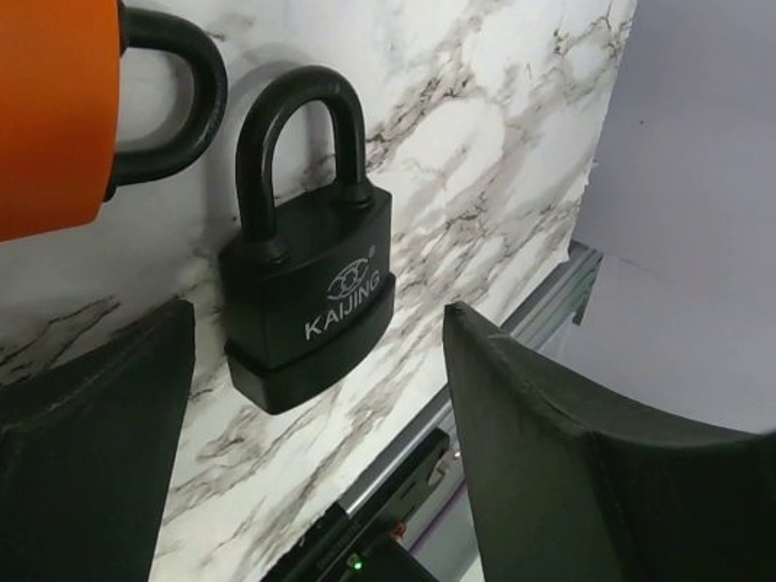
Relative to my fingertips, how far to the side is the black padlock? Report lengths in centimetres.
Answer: Left by 0.2 cm.
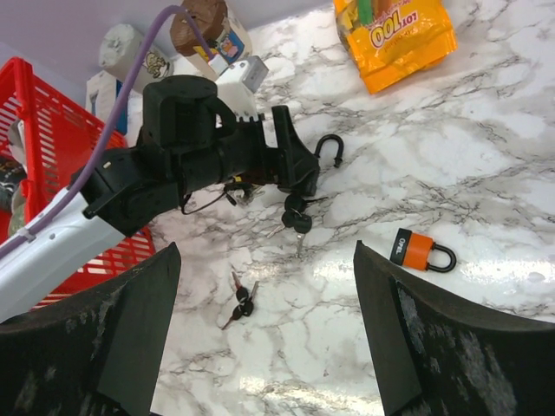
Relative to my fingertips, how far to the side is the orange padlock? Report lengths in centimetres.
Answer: Right by 16.6 cm.
